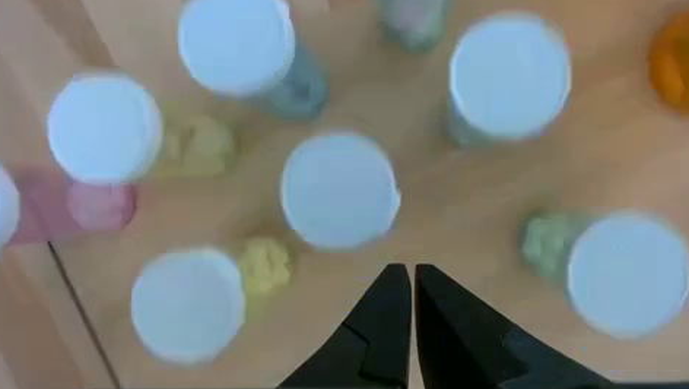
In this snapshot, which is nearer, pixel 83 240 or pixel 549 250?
pixel 549 250

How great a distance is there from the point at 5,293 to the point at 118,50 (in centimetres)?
13.2

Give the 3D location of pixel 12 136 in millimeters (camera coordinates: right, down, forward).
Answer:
(-161, -28, 241)

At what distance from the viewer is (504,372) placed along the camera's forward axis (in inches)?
2.34

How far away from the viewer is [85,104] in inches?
4.64

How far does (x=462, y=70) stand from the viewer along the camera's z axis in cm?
10.5

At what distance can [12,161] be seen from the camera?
0.791 ft

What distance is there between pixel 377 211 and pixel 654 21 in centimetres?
12.3

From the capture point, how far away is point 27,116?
0.785 ft

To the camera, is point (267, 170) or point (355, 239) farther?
point (267, 170)

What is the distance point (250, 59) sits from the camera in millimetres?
112

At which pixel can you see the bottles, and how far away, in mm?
[339, 190], 109 mm

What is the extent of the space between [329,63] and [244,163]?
4.7cm

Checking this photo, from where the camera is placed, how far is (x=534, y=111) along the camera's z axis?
0.333ft

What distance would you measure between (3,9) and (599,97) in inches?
10.64

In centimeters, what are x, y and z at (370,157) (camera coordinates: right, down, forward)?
(0.6, -0.8, 10.9)

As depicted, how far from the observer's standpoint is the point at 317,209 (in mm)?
110

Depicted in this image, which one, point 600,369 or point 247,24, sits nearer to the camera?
point 247,24
